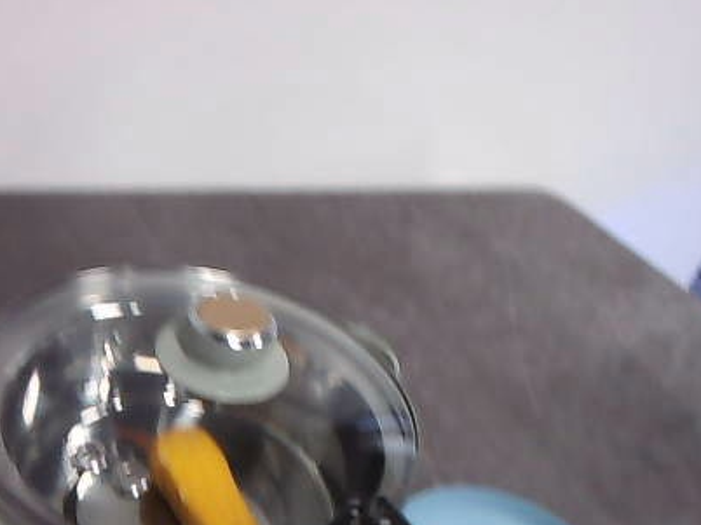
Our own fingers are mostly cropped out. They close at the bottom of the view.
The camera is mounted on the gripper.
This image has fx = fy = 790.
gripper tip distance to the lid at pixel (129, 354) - 0.392 m.
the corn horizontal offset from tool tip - 0.105 m to the left.
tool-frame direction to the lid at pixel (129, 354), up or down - Down.
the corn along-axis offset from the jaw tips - 0.302 m.
